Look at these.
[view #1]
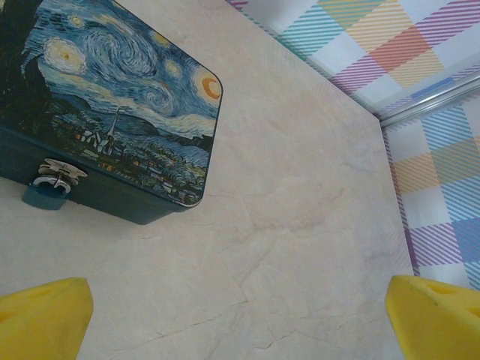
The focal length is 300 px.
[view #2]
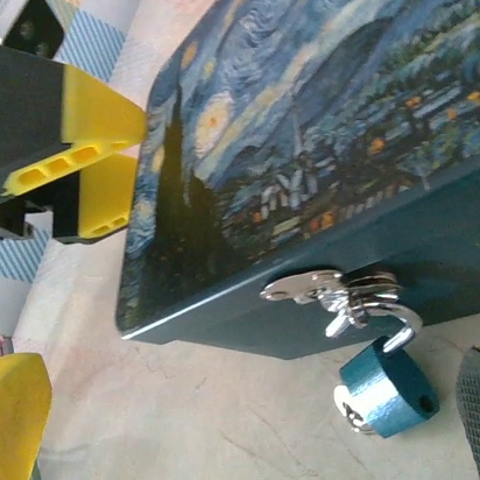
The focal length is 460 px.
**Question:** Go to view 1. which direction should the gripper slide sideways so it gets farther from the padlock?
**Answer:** right

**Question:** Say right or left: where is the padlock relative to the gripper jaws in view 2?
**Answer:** right

